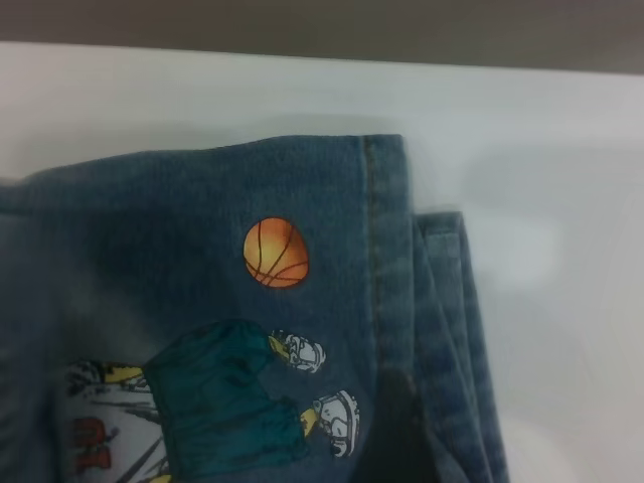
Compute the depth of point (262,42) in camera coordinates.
30.9 centimeters
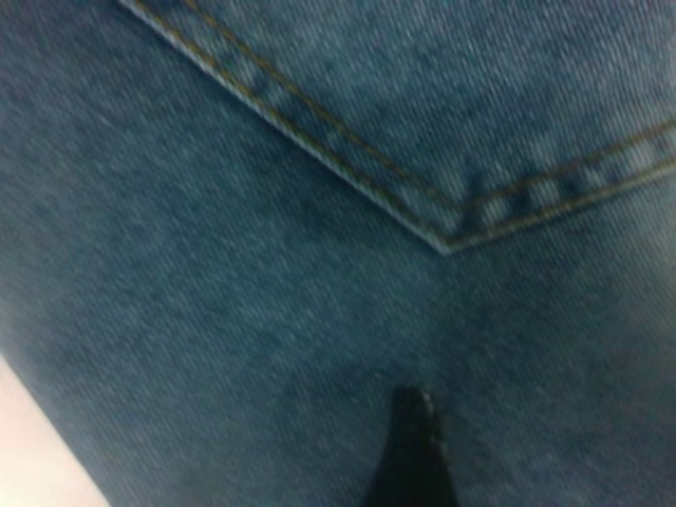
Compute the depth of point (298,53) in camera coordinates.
12.5 centimeters
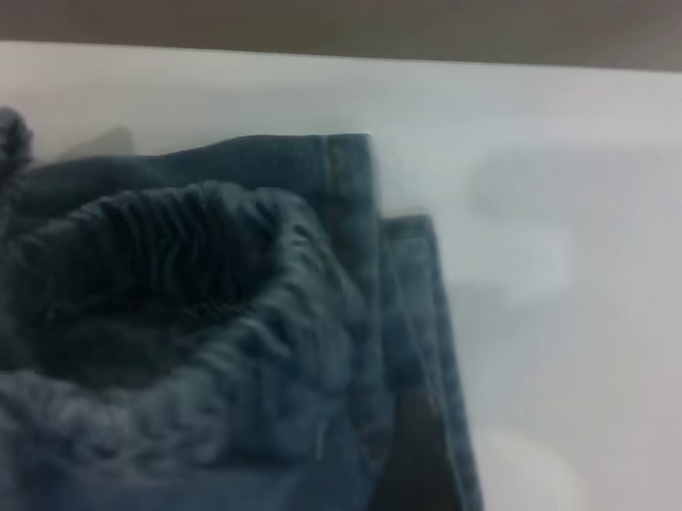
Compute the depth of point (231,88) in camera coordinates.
29.9 centimeters
